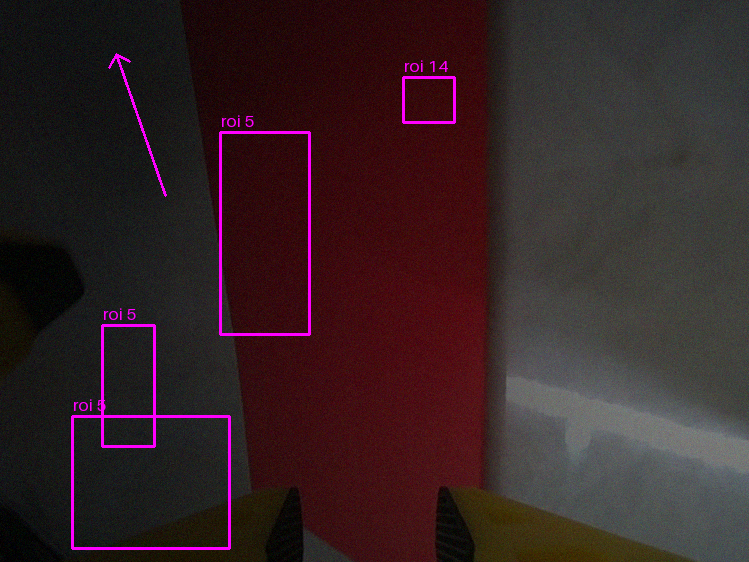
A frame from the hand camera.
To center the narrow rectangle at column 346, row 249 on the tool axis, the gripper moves 0.5 centimetres to the left and 2.2 centimetres up.
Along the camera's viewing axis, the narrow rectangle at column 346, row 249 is 14.5 centimetres out.
